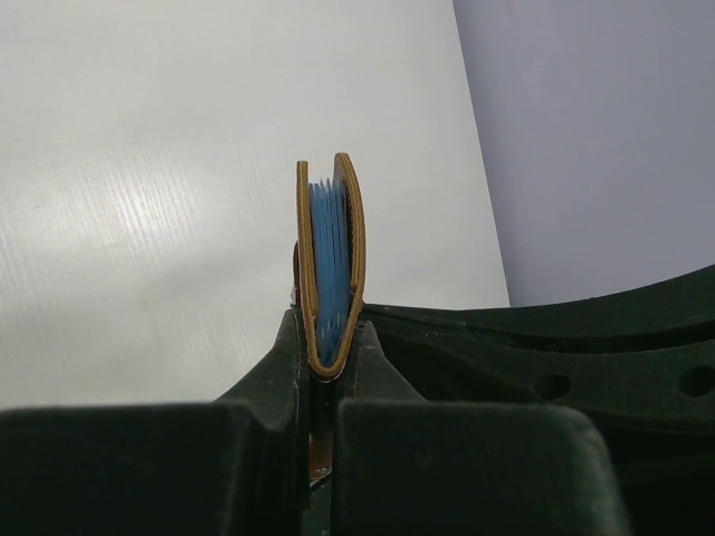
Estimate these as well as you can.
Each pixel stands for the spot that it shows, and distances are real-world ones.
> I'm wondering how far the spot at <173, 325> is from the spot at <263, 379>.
roughly 26.9 cm
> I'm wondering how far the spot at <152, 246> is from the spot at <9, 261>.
roughly 8.5 cm
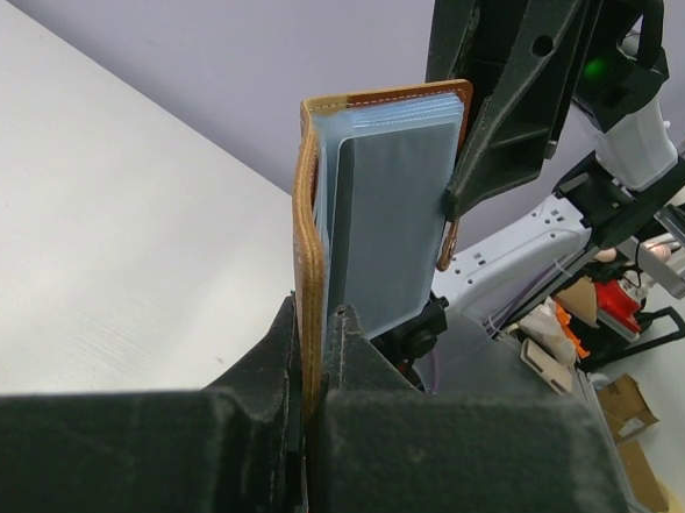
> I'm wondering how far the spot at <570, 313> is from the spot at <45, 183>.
roughly 99.8 cm
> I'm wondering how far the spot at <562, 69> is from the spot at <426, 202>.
roughly 9.7 cm
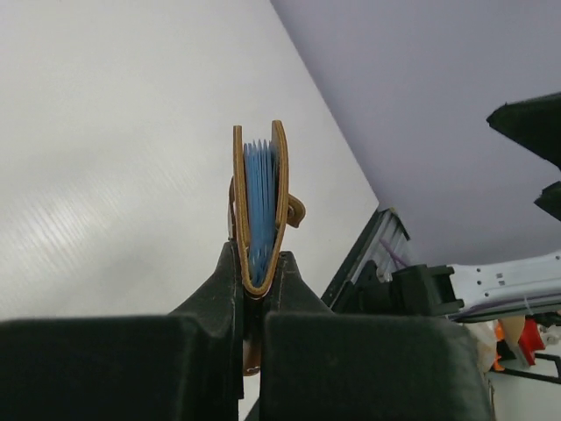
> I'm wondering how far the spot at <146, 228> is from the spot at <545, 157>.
roughly 33.8 cm
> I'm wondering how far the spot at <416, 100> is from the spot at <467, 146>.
roughly 13.6 cm
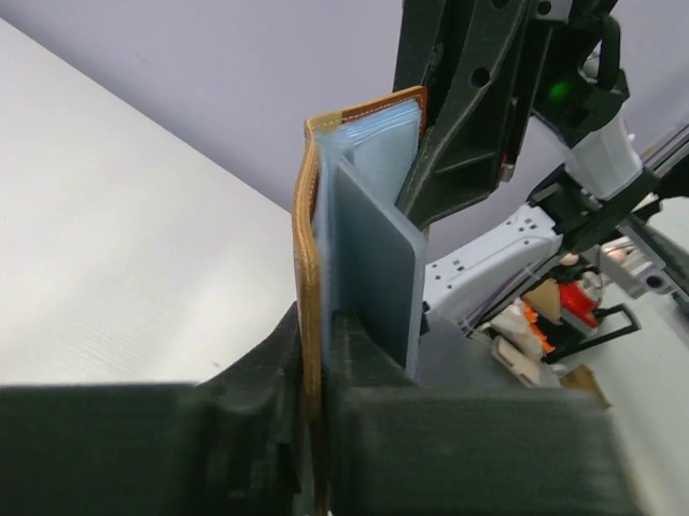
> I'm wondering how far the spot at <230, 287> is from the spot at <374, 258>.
roughly 48.0 cm
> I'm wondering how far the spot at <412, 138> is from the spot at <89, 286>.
roughly 40.7 cm
